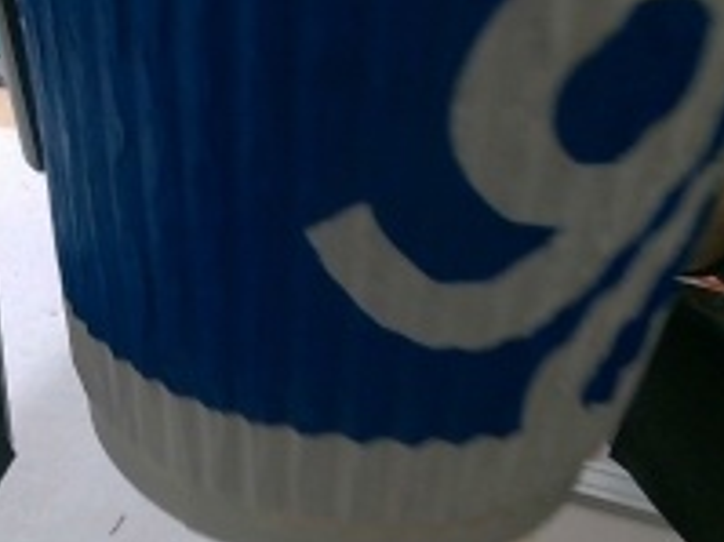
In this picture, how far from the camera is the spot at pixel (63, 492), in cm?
21.8 cm
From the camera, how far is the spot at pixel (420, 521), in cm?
6.1 cm
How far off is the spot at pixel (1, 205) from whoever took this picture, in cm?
35.9 cm
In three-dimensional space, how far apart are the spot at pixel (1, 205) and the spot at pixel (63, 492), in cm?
19.1 cm
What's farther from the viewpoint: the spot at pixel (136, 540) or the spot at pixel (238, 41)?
the spot at pixel (136, 540)
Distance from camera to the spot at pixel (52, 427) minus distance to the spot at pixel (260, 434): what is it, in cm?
18.4 cm
